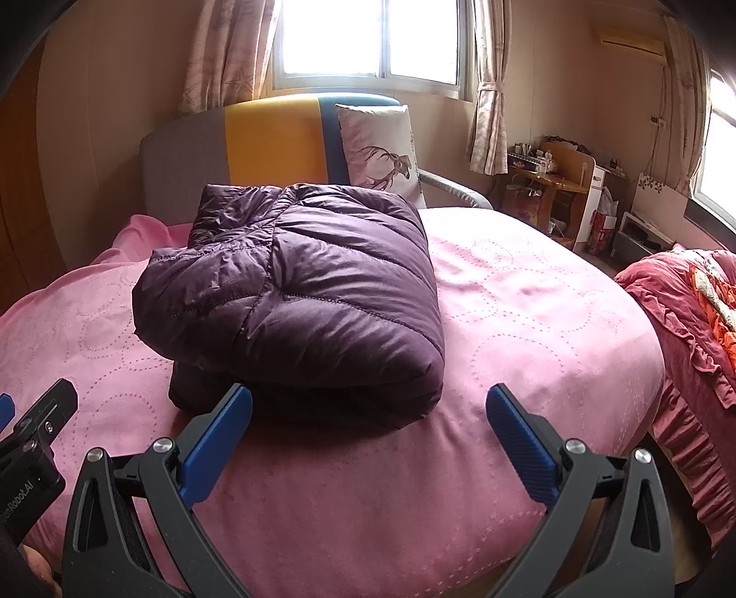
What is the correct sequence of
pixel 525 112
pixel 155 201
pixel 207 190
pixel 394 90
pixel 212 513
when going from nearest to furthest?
1. pixel 212 513
2. pixel 207 190
3. pixel 155 201
4. pixel 394 90
5. pixel 525 112

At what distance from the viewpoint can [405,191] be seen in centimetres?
108.9

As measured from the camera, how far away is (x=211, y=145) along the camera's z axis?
849 millimetres

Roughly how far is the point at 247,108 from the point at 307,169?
0.39m

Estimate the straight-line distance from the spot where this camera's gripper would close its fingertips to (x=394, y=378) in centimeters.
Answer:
3.4

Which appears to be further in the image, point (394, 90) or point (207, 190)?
point (394, 90)

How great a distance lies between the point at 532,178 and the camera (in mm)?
1447

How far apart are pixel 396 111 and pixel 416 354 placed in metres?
1.20

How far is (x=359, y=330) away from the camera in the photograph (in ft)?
0.54

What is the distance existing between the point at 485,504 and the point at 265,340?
0.612 ft

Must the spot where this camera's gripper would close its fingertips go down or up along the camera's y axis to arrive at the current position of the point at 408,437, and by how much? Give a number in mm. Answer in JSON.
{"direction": "down", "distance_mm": 63}

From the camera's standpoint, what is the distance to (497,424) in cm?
9.7

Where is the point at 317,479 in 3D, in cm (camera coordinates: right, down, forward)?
(-3.5, 12.1, 16.9)

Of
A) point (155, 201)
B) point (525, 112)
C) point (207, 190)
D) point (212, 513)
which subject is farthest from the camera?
point (525, 112)

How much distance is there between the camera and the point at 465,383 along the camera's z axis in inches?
9.43

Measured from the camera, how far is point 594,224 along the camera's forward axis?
177.5cm

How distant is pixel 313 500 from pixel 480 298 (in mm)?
315

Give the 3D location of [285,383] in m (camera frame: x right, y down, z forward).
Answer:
(-0.048, 0.045, 0.158)

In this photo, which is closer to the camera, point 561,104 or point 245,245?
point 245,245

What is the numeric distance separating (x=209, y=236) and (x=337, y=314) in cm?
15.7

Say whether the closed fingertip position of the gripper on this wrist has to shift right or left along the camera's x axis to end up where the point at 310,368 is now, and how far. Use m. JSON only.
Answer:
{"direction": "left", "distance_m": 0.032}

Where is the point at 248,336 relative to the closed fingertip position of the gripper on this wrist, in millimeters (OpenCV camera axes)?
(-68, -19, 21)

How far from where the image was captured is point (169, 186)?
0.84 metres

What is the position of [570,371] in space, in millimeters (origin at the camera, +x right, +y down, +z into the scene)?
(216, 69, 237)

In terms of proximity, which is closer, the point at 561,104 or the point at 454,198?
the point at 454,198

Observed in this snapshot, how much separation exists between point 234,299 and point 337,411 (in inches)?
4.06

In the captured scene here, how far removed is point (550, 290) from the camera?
0.37m
